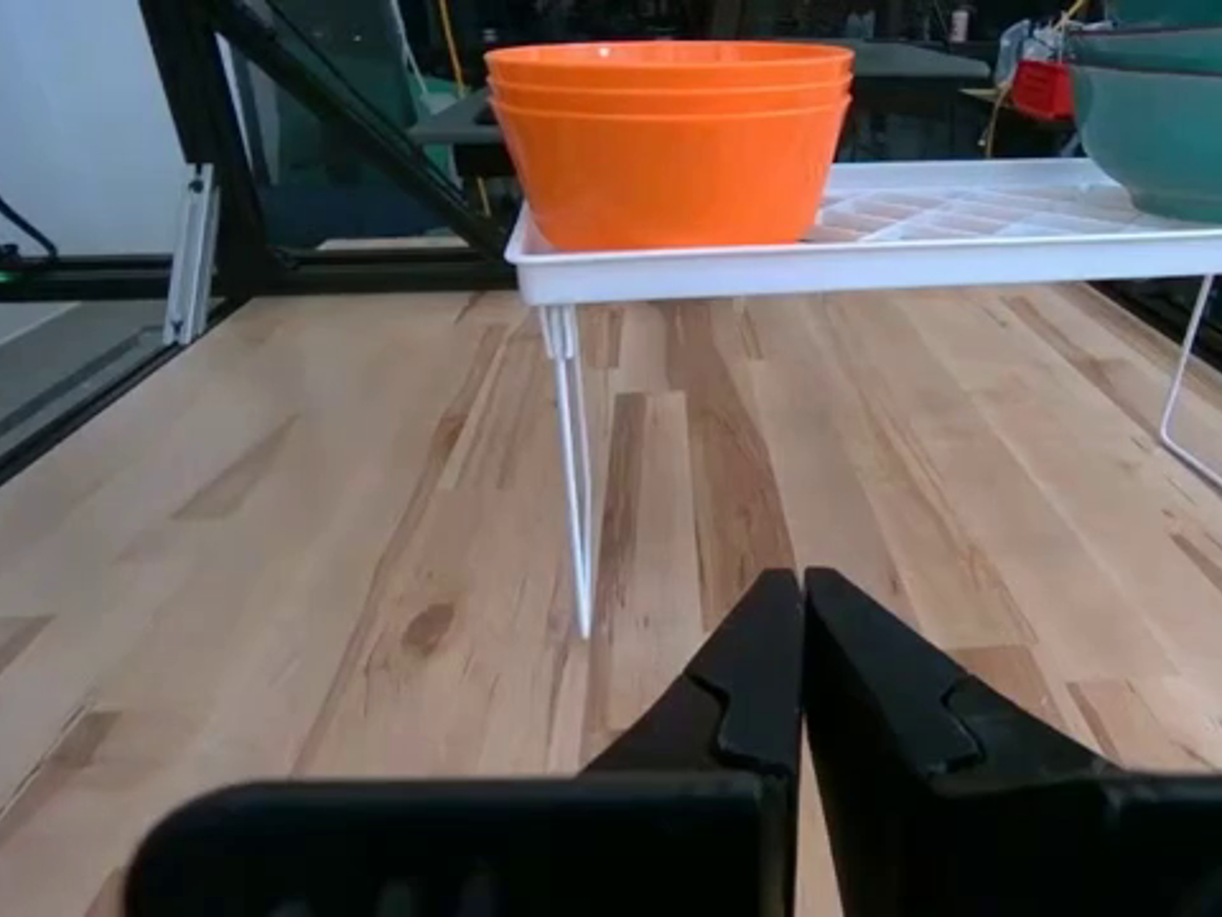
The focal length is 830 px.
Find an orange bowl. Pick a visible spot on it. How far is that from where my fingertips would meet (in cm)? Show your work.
Where the fingertips would meet: at (808, 603), depth ≈ 10.9 cm
Orange bowl: at (637, 179), depth ≈ 25.6 cm
Ahead = object depth − fingertip depth = 25.6 − 10.9 = 14.7 cm
Right of the fingertips ≈ -3.9 cm
Down from the fingertips ≈ -10.7 cm
Total distance = √(ahead² + right² + down²) = √(14.7² + (-3.9)² + (-10.7)²) = 18.6 cm
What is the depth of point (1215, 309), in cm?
63.5
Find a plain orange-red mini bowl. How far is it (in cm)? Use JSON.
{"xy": [739, 100], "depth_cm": 25.0}
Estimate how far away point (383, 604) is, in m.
0.346
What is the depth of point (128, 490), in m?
0.427
